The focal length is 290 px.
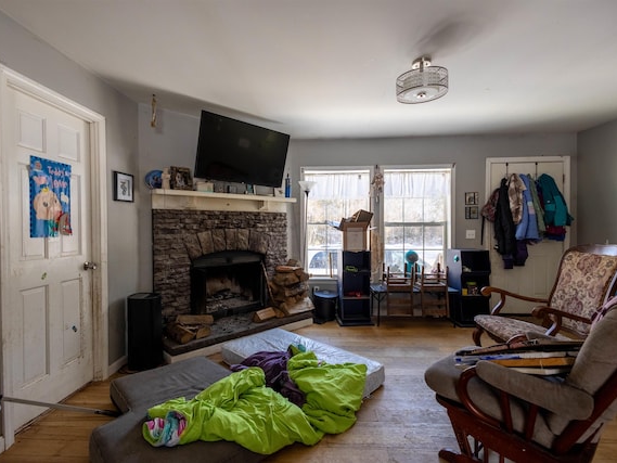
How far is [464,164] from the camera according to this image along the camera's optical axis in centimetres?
394

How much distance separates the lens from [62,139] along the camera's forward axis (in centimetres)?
200

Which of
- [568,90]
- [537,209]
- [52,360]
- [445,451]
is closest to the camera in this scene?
[445,451]

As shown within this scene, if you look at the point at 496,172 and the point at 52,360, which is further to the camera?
the point at 496,172

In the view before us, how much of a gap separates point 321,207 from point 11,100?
3.13 m

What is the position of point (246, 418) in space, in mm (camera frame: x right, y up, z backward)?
(-330, -990, -1517)

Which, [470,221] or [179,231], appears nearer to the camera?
[179,231]

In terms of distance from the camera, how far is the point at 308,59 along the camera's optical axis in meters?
2.03

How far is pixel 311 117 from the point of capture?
317 cm

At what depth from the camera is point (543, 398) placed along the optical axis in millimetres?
1131

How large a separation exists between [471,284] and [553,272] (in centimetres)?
124

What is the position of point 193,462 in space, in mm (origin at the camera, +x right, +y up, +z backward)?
(-523, -1048, -1290)

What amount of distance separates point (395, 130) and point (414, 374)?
2.77 meters

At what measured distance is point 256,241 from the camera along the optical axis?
3.51m

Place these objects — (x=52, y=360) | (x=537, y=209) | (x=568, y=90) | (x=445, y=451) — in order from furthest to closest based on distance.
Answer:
(x=537, y=209)
(x=568, y=90)
(x=52, y=360)
(x=445, y=451)

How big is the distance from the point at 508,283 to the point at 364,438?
3.25 meters

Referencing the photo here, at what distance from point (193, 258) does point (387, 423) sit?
228 cm

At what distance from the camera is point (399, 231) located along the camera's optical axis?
13.2 ft

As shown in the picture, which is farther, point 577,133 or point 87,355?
point 577,133

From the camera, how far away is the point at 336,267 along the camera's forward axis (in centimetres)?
404

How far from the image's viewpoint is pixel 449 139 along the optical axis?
12.9ft

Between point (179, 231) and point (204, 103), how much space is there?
1.29m

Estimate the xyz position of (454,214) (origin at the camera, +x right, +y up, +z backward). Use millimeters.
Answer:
(1969, 235, -3939)
